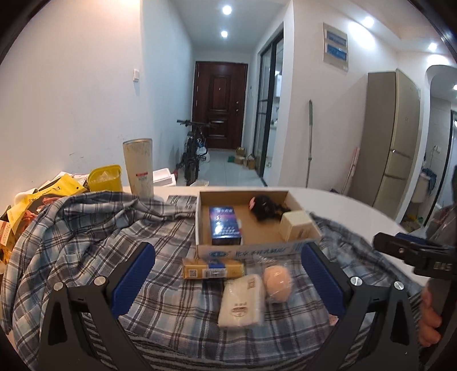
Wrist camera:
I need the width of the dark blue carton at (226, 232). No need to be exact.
5 cm
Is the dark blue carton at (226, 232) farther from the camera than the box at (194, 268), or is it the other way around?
the dark blue carton
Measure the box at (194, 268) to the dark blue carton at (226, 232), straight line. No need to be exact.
9 cm
